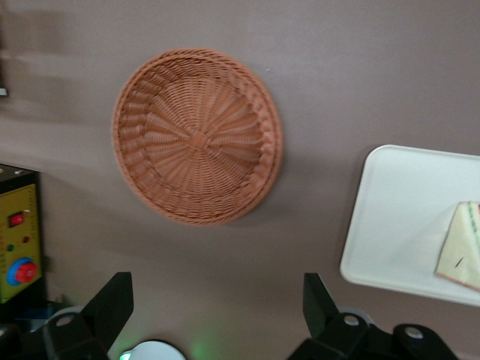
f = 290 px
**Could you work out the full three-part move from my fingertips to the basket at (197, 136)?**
Left 6.4 centimeters; up 7.6 centimeters; forward 36.9 centimeters

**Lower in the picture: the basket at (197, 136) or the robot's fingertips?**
The robot's fingertips

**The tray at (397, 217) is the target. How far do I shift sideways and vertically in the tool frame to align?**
Right 28.7 centimeters; down 6.5 centimeters

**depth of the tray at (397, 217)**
51.0 centimeters

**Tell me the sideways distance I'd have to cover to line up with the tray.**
Right 28.7 centimeters

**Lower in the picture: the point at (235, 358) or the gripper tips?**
The point at (235, 358)

